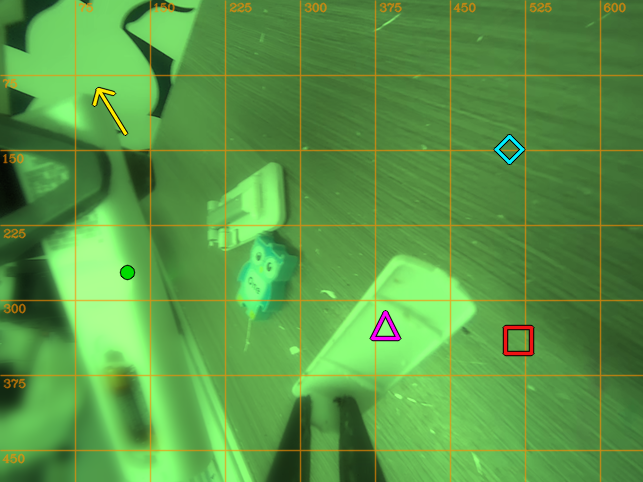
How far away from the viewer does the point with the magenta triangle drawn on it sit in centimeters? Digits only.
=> 7.7
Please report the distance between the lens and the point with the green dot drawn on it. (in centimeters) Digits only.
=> 13.0
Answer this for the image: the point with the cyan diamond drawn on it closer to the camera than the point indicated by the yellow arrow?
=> yes
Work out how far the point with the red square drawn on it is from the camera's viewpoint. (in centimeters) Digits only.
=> 15.2
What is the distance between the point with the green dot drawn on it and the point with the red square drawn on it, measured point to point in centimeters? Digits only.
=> 19.8
